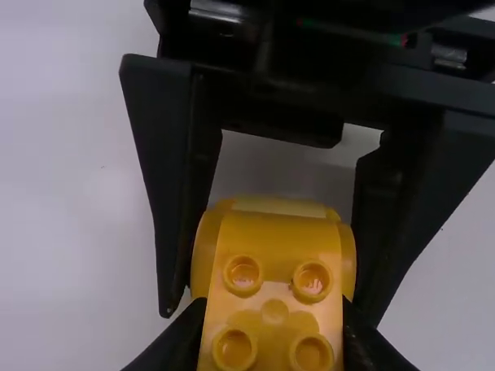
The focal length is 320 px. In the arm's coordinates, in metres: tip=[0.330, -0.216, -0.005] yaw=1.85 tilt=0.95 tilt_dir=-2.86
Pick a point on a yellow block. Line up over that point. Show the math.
Yellow block: pixel (274, 268)
Where the gripper would land: (269, 313)
Gap right in the picture ≈ 0.001 m
Gap up in the picture ≈ 0.008 m
Picture right, in the arm's axes = (cos(yaw), sin(yaw)) = (cos(1.85), sin(1.85)) = (-0.276, 0.961)
Picture up, in the arm's axes = (-sin(yaw), cos(yaw)) = (-0.961, -0.276)
Move = gap right × picture right + gap up × picture up = 0.001 × (-0.276, 0.961) + 0.008 × (-0.961, -0.276) = (-0.008, -0.001) m
New position = tip + move = (0.330, -0.216) + (-0.008, -0.001) = (0.322, -0.217) m
Distance to move = √((-0.008)² + (-0.001)²) = 0.008 m
Lined up to begin with (within 0.02 m)? 0.008 < 0.02, so yes
